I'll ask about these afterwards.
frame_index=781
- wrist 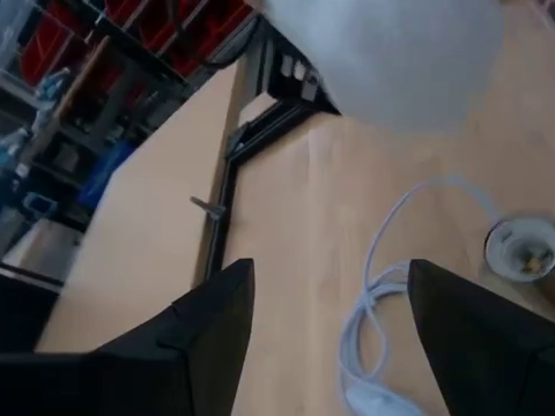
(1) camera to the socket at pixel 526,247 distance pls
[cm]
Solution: 26.7 cm
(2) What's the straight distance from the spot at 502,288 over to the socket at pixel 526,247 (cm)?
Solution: 3.5 cm
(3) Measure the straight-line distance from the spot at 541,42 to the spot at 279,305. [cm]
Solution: 39.6 cm
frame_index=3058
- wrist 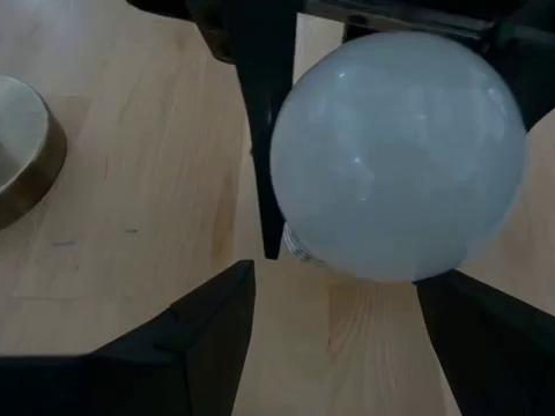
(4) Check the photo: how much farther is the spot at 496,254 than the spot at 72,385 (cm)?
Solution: 13.6 cm
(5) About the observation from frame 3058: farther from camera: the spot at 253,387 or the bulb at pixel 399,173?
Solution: the spot at 253,387
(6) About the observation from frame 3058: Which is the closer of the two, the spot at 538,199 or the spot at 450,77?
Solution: the spot at 450,77
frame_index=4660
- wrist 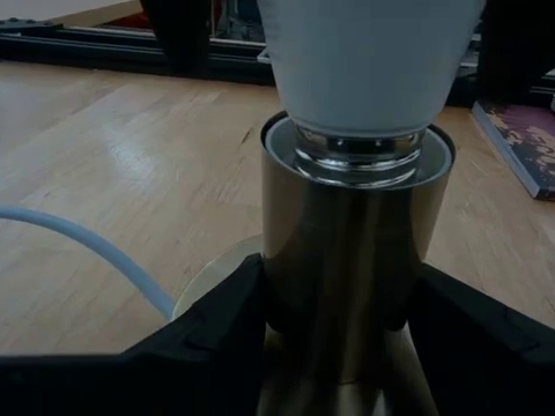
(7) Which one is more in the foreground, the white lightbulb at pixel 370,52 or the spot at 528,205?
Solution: the white lightbulb at pixel 370,52
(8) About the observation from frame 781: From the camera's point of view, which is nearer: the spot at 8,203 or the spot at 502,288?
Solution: the spot at 502,288
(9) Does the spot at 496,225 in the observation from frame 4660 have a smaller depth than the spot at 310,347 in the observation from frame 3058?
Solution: no
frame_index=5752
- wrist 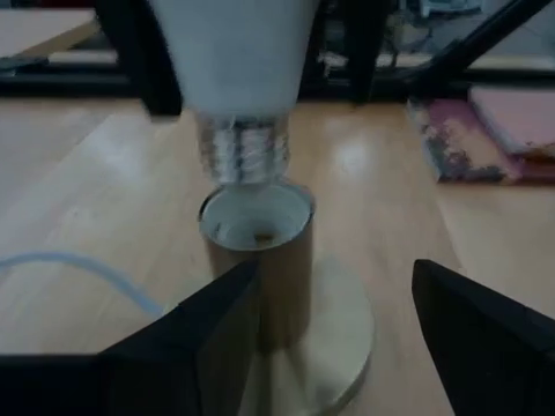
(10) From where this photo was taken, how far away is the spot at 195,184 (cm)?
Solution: 28.7 cm
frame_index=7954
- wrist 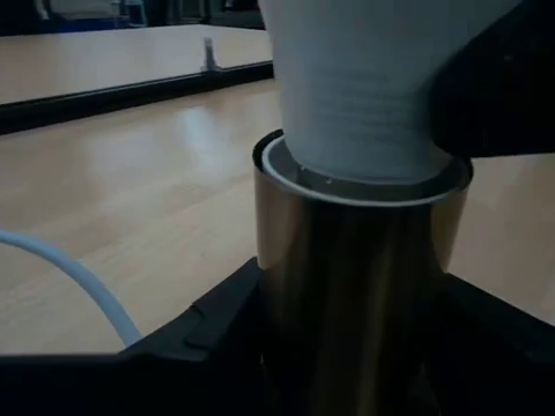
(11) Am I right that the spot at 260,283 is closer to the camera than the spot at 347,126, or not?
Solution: no
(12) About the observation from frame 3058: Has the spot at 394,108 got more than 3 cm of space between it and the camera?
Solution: yes
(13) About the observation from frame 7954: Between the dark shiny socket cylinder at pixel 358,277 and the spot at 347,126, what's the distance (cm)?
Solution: 2.5 cm
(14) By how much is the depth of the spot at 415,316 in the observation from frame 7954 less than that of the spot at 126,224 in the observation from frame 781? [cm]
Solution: 108.1 cm
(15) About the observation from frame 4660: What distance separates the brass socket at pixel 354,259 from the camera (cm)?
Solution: 7.2 cm
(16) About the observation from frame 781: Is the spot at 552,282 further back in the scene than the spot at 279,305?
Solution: no
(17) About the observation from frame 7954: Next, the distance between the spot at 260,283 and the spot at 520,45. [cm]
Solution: 6.6 cm
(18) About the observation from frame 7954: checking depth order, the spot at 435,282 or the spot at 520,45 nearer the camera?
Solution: the spot at 520,45
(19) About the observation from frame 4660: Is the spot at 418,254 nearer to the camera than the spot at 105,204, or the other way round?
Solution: the spot at 418,254
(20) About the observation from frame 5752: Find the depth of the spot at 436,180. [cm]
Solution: 27.7 cm
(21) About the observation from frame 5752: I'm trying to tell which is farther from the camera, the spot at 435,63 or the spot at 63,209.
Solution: the spot at 435,63
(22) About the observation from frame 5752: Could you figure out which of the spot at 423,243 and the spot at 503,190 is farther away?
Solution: the spot at 503,190
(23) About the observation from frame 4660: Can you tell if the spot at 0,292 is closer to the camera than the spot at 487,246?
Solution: yes
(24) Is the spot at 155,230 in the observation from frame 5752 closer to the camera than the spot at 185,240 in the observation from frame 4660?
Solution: no
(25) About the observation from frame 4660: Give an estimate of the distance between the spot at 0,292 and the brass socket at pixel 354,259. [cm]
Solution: 13.5 cm
